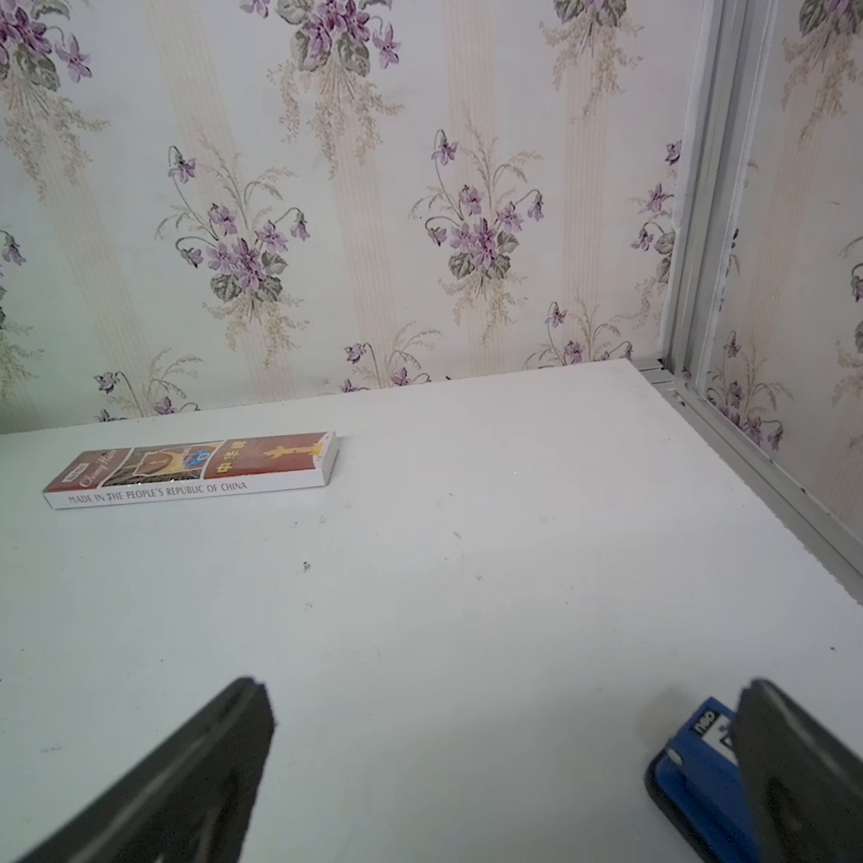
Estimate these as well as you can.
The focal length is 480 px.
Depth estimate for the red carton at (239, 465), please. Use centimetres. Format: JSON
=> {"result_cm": 35.2}
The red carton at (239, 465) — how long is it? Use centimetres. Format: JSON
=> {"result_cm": 19.6}
